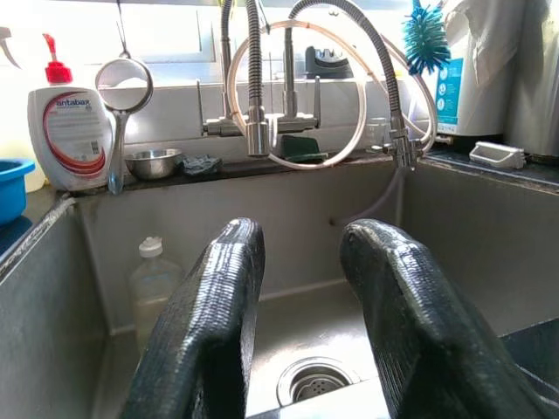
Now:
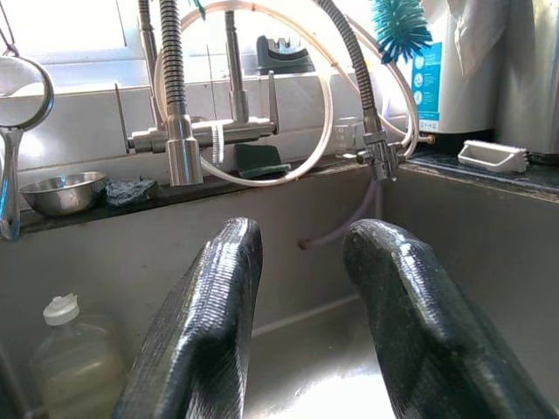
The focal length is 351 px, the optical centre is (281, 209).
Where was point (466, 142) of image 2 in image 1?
[477, 143]
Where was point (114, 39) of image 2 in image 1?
[192, 46]
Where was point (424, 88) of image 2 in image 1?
[446, 96]
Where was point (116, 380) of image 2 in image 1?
hidden
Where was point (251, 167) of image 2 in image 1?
[295, 153]
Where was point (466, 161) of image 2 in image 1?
[475, 158]
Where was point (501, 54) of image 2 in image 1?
[513, 70]
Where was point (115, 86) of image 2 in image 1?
[197, 83]
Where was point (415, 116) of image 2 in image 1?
[434, 118]
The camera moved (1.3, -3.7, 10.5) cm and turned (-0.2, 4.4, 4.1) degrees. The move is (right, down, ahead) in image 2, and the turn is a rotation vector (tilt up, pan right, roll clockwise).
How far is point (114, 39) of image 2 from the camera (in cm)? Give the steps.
In image 1: (192, 46)
Lens distortion: small
Corrected for the turn = (192, 46) rotated by (0.2, -4.4, -4.1) degrees = (151, 48)
Parallax in x = 151 - 114 = 37 px
Pixels from centre = 151 - 281 = -130 px
Depth = (focal length * move right - pixels from centre * move ahead) / parallax = (351 * 1.3 - (-130) * 10.5) / 37 = (456.3 - (-1365)) / 37 = 1821.3 / 37 = 49.2 cm
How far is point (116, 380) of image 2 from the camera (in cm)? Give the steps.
In image 1: hidden, so can't triangulate
Depth by eye ≈ 38.6 cm
